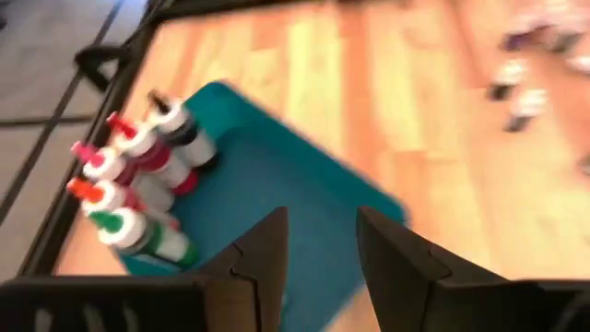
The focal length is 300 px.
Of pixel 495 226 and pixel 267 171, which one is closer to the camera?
pixel 495 226

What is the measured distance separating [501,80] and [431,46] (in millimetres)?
107

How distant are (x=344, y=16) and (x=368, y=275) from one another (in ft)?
1.450

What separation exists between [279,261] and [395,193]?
0.237 m

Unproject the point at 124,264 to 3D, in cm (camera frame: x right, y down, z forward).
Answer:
(-13.8, 7.6, 23.7)

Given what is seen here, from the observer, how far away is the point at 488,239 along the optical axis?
26.1 centimetres

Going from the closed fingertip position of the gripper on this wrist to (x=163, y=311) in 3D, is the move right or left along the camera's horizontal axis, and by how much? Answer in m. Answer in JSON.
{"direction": "left", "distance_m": 0.026}

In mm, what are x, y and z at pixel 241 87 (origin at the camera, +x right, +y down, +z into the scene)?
(-77, -113, 412)

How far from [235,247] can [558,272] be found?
288 millimetres

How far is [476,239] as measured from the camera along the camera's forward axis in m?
0.263

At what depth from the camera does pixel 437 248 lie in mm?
72

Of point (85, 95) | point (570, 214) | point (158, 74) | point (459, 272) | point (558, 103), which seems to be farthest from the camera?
point (85, 95)

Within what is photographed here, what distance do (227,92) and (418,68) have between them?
23.5 centimetres

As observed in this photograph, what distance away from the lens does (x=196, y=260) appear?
0.981ft

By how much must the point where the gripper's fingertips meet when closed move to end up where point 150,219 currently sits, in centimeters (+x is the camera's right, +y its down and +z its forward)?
(-12.9, 2.2, 13.3)

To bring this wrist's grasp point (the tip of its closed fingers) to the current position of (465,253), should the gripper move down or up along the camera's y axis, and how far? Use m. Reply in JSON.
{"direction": "down", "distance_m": 0.055}

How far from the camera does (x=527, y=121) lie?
0.294 meters

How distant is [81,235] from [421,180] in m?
0.379

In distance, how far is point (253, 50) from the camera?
1.460 feet

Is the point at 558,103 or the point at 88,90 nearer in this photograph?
the point at 558,103

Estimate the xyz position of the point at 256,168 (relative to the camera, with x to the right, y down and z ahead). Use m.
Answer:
(-0.046, -0.001, 0.340)

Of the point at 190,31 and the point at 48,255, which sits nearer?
the point at 48,255

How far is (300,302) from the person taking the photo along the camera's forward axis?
26.3 centimetres

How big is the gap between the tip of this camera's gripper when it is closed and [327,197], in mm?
198

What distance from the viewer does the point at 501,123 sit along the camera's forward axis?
0.312 m

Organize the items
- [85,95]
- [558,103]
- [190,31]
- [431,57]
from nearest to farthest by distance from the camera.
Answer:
[558,103], [431,57], [190,31], [85,95]

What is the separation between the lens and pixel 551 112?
1.012ft
